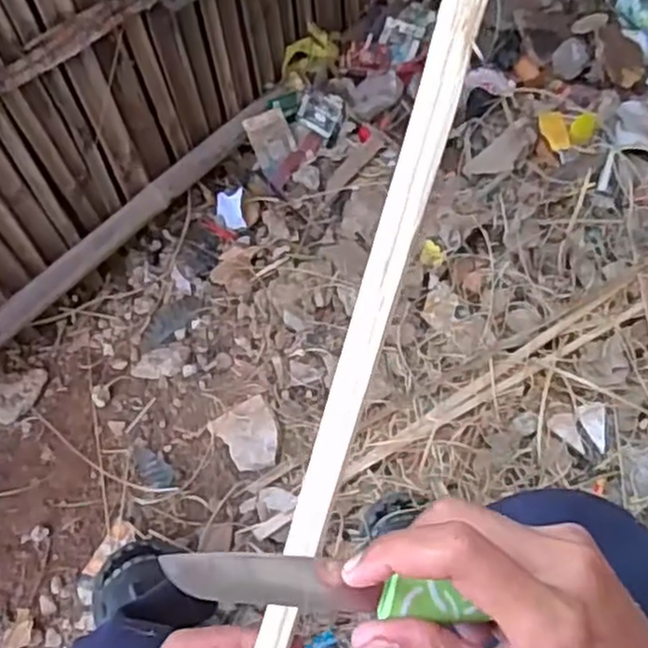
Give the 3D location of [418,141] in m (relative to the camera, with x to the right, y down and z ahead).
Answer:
(0.034, -0.062, 0.261)

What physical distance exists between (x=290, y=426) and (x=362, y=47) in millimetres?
777

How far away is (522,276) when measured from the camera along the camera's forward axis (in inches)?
45.76

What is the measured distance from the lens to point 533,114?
4.335ft

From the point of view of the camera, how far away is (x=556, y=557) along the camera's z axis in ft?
0.866

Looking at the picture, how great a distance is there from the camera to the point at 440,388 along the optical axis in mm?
1076

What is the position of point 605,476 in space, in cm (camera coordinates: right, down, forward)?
(40.5, 22.3, 101.4)

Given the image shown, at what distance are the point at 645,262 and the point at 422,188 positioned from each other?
1.016m

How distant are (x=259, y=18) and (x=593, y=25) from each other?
2.034 ft

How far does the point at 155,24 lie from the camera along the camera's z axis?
45.04 inches

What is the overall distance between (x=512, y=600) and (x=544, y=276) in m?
0.990

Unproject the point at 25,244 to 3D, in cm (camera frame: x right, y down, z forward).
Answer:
(-46.1, -11.5, 115.0)

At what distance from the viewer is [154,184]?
126.9cm

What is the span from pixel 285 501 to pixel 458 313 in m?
0.408

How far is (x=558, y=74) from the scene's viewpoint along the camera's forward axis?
1411 mm

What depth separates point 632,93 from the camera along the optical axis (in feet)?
4.540

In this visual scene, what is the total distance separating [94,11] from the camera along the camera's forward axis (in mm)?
1049
